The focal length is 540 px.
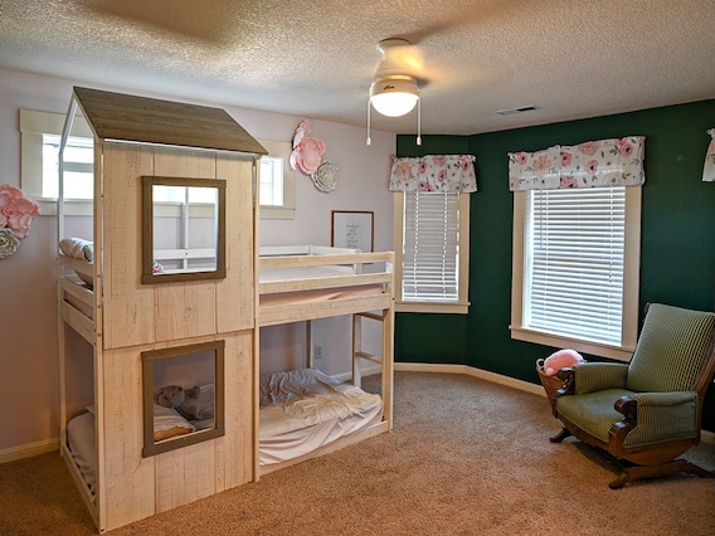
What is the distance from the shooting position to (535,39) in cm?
260

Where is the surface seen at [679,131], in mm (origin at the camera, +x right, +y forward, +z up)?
(2265, 3859, 962)

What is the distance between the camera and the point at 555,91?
11.6ft

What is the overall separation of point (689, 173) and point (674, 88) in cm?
68

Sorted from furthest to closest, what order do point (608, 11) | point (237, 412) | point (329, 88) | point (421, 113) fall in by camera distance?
1. point (421, 113)
2. point (329, 88)
3. point (237, 412)
4. point (608, 11)

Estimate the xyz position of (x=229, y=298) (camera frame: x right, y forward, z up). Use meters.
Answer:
(-0.68, 2.86, -0.16)

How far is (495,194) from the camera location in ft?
16.3

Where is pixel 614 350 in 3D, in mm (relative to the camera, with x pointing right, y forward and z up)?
(1973, 4188, -633)

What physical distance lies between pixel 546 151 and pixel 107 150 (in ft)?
11.3

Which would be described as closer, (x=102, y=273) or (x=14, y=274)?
(x=102, y=273)

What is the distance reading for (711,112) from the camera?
3690mm

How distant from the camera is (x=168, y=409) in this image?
125 inches

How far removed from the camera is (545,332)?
4637 mm

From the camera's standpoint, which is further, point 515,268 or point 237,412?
point 515,268

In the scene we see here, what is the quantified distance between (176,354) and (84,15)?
1599 millimetres

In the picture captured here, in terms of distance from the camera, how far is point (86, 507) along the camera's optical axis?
107 inches

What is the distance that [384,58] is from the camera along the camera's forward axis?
9.11 ft

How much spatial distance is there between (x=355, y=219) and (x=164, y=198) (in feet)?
5.82

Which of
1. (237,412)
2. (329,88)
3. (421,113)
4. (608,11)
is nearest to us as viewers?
(608,11)

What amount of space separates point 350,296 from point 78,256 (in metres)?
1.62

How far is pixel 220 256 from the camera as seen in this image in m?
2.80

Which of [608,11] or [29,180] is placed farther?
[29,180]

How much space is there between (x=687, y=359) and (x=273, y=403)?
259 cm
